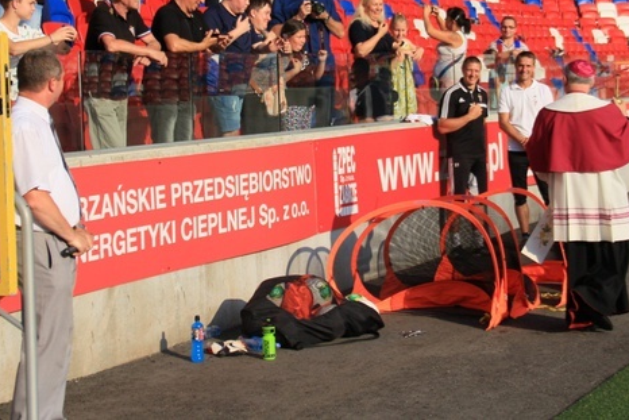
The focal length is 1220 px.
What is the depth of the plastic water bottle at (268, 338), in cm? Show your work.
Opposite edges: (269, 321), (270, 360)
Physical span ≈ 24.8 cm
Apparent span = √((270 − 269)² + (360 − 321)²) = 39 px
Depth = focal length × physical span / apparent span = 1220 × 24.8 / 39 = 775.8 cm
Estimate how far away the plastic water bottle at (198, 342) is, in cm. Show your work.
Opposite edges: (199, 315), (196, 363)
Physical span ≈ 29.9 cm
Apparent span = √((199 − 196)² + (363 − 315)²) = 48 px
Depth = focal length × physical span / apparent span = 1220 × 29.9 / 48 = 760.0 cm
